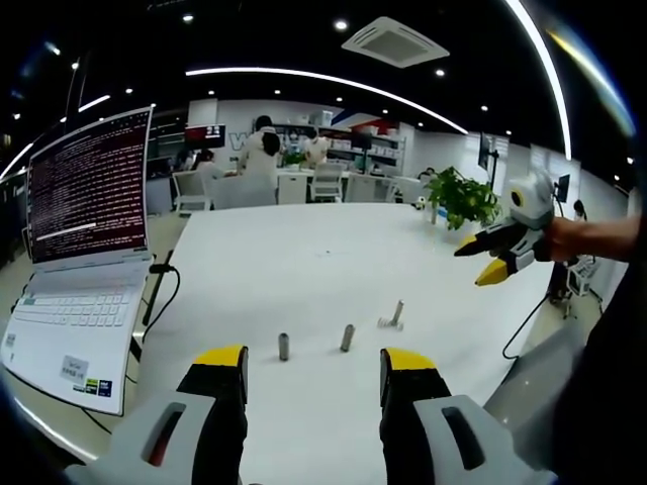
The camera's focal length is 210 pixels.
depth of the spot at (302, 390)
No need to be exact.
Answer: 26 cm
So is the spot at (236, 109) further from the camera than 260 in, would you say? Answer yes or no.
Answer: No
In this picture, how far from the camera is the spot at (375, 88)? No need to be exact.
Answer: 350 cm
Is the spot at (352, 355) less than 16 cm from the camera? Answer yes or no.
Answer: No
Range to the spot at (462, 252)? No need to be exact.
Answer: 29 cm
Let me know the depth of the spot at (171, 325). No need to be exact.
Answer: 33 cm
